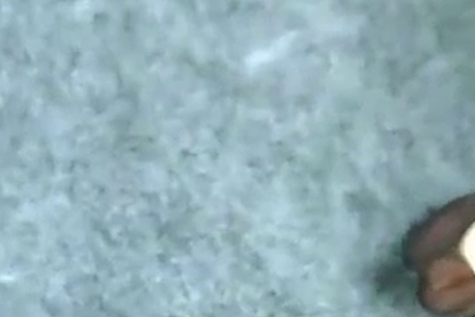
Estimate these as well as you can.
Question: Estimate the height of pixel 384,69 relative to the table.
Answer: roughly 0 mm

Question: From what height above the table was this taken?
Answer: roughly 114 mm

